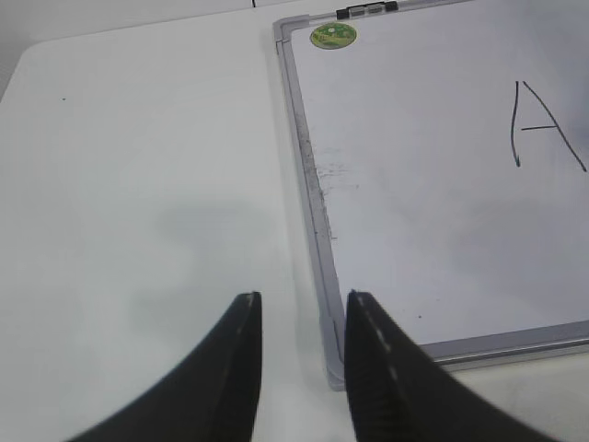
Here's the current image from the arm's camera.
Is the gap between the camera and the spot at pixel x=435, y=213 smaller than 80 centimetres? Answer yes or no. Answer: yes
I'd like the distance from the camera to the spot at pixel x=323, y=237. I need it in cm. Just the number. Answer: 37.1
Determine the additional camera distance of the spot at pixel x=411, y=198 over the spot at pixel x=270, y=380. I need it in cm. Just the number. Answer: 8.2
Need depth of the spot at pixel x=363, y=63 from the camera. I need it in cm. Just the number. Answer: 51.5
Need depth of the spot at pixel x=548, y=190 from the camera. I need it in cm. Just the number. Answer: 37.7
